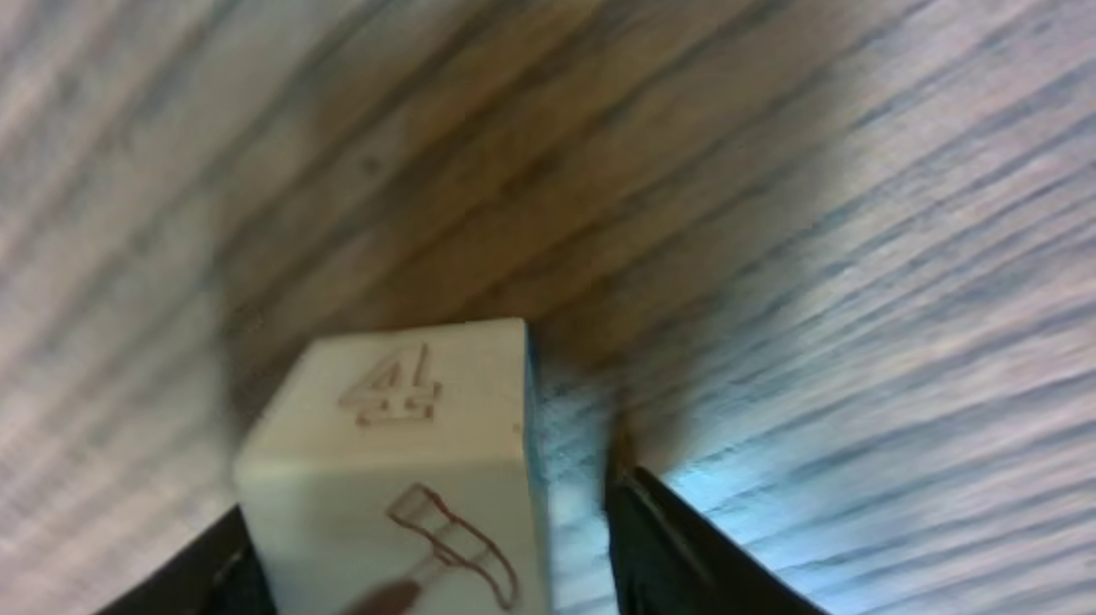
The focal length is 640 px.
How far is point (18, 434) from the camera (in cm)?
10.3
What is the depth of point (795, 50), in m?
0.073
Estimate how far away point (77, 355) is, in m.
0.097
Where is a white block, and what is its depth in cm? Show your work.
Pixel: (393, 495)
Opposite edges: (241, 499), (531, 469)
Span in the image = sqrt((531 - 241)^2 + (499 - 469)^2) = 292 px
Actual span: about 3.2 cm
Distance from the camera = focal length * actual span / span in the image = 640 * 3.2 / 292 = 7.0 cm
